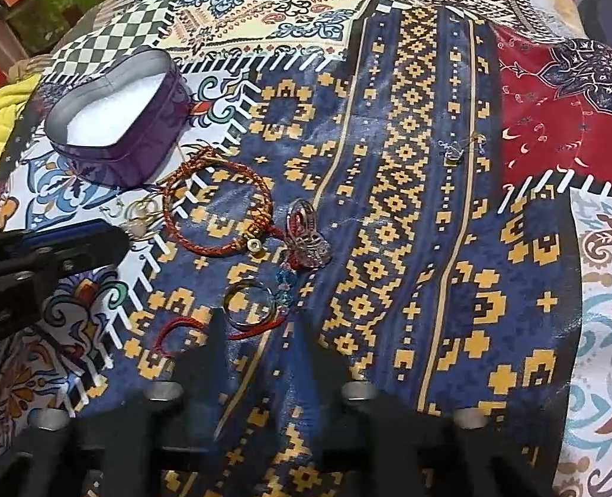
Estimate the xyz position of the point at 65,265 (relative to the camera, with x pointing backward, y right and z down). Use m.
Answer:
(-0.133, -0.103, 0.008)

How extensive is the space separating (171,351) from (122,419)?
0.08 m

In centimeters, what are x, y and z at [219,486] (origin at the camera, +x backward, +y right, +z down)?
(-10.1, -2.6, 8.0)

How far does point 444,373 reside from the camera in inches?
4.44

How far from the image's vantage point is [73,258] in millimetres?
136

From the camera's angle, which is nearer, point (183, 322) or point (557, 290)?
point (557, 290)

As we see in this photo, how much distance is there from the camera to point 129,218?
18.2 cm

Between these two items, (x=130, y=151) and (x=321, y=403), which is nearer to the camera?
(x=321, y=403)

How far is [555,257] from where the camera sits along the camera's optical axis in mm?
102

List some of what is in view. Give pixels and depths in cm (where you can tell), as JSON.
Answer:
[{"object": "dark metal ring", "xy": [251, 305]}, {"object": "silver butterfly ornament", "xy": [311, 246], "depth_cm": 16.2}]

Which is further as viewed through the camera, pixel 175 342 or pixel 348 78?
pixel 348 78

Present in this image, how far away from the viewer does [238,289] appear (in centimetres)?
15.4

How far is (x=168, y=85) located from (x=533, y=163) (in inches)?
7.98

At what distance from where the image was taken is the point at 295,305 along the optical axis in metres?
0.15

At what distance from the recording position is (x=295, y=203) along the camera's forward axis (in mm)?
171

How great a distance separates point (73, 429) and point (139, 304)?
0.10m

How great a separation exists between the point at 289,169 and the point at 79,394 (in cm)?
15.1

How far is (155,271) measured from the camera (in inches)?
6.38
